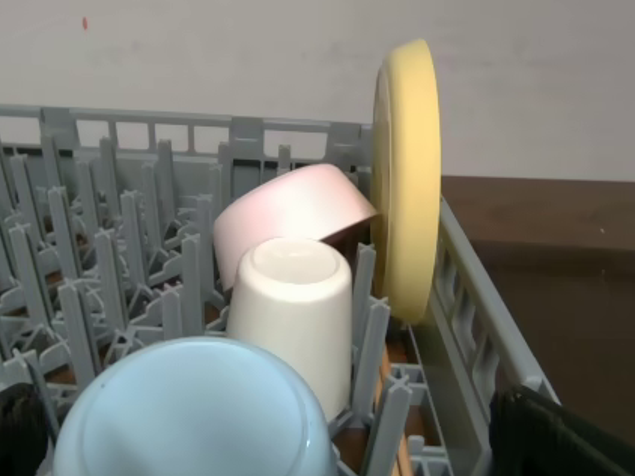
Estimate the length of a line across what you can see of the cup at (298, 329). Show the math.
True size ≈ 6.3 cm
Edges: (227, 329), (351, 329)
Size in the image = 351 - 227 = 124 px
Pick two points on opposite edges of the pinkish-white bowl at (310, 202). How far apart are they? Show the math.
True size ≈ 10.0 cm
Edges: (215, 251), (351, 183)
Size in the image = sqrt((351 - 215)^2 + (251 - 183)^2) = 152 px
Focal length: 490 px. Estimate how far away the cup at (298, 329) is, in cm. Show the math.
Depth = focal length * true size / size in the image = 490 * 6.3 / 124 = 24.9 cm
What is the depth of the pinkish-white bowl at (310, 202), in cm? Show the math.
Depth = focal length * true size / size in the image = 490 * 10.0 / 152 = 32.2 cm
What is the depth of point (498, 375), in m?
0.243
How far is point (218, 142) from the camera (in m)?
0.512
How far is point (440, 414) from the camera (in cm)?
28.2
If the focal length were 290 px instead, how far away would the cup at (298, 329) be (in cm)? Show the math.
Depth = focal length * true size / size in the image = 290 * 6.3 / 124 = 14.7 cm
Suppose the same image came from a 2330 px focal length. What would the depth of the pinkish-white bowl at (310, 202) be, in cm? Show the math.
Depth = focal length * true size / size in the image = 2330 * 10.0 / 152 = 153.3 cm
